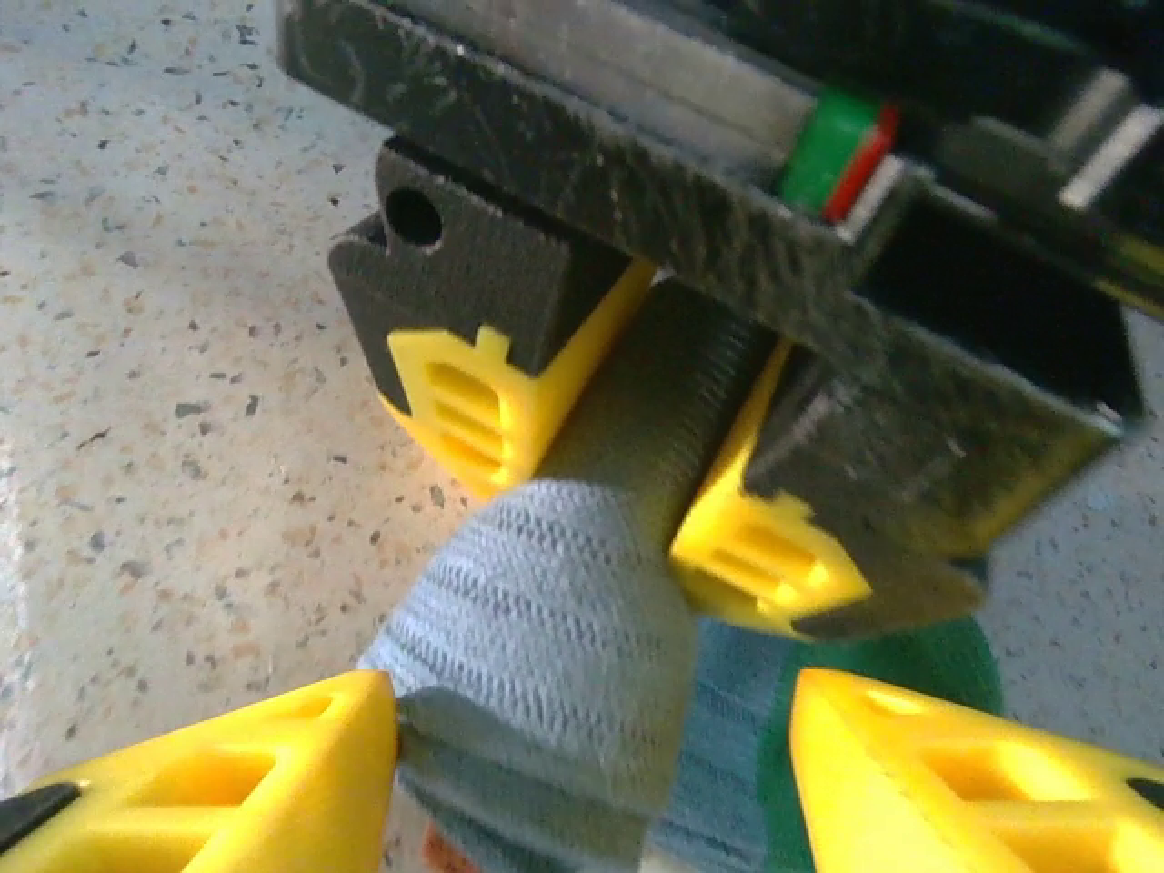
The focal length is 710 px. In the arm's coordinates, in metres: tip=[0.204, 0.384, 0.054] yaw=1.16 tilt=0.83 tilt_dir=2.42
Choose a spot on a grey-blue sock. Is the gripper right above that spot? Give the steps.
Grey-blue sock: pixel (546, 637)
Where the gripper would land: (595, 708)
Gap right in the image ≈ -0.008 m
Gap up in the image ≈ 0.008 m
Image right, in the arm's axes = (cos(yaw), sin(yaw)) = (cos(1.16), sin(1.16)) = (0.399, 0.917)
Image up, in the arm's axes = (-sin(yaw), cos(yaw)) = (-0.917, 0.399)
Move = gap right × image right + gap up × image up = -0.008 × (0.399, 0.917) + 0.008 × (-0.917, 0.399) = (-0.011, -0.004) m
Target = tip + move = (0.204, 0.384) + (-0.011, -0.004) = (0.193, 0.380) m
Distance to move = √((-0.011)² + (-0.004)²) = 0.012 m
Lined up (within 0.02 m)? 0.012 < 0.02, so yes
